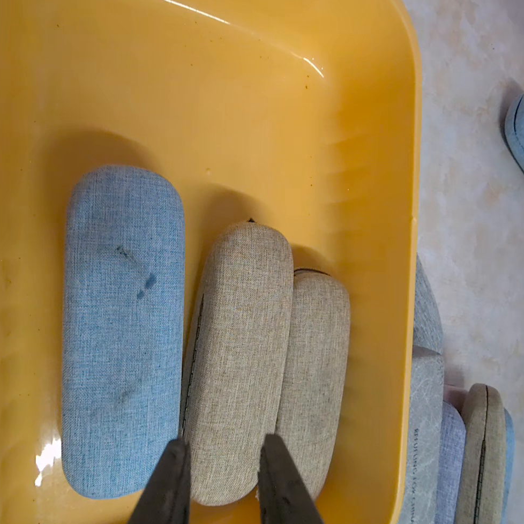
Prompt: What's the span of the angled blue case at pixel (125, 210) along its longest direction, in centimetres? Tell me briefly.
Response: Best guess, 15.1 centimeters.

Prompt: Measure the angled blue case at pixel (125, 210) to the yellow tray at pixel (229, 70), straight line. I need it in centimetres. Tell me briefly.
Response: About 12.5 centimeters, straight-line.

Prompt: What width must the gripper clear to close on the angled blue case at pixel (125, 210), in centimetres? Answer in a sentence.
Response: That'd be about 5.6 centimeters.

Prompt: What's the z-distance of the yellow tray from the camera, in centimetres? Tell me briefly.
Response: Around 23.5 centimeters.

